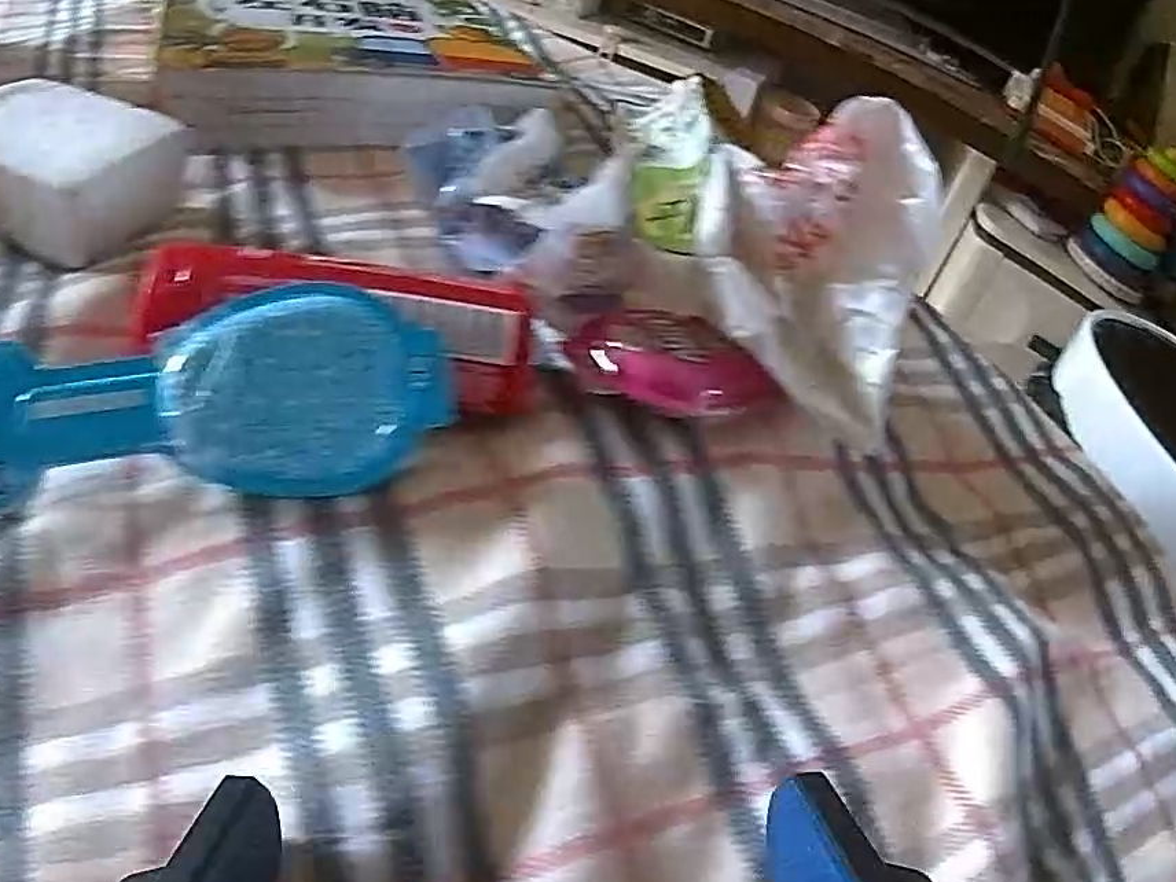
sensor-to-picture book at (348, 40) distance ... 28.6 cm.
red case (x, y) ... (301, 271)
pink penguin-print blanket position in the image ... Pink penguin-print blanket not found.
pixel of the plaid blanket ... (458, 672)
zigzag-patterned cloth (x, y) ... No zigzag-patterned cloth in view.
